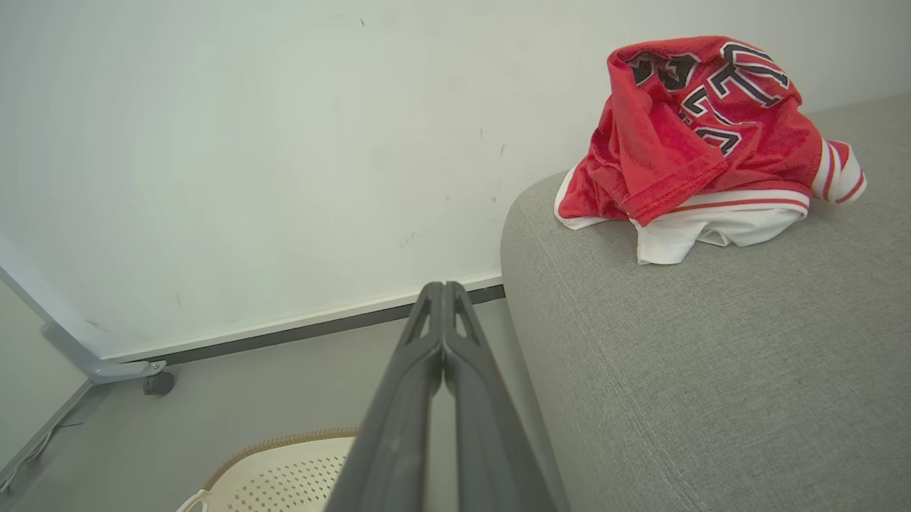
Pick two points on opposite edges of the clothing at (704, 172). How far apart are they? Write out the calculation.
Actual size: about 17.2 cm
Endpoints: (671, 39), (722, 246)
Size in pixels = sqrt((722 - 671)^2 + (246 - 39)^2) = 213 px
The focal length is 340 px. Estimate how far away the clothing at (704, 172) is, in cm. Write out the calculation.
Depth = focal length * actual size / size in pixels = 340 * 17.2 / 213 = 27.5 cm
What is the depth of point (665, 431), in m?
0.21
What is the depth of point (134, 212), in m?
0.67
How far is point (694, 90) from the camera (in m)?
0.27
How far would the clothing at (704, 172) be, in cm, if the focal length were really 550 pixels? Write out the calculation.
Depth = focal length * actual size / size in pixels = 550 * 17.2 / 213 = 44.4 cm
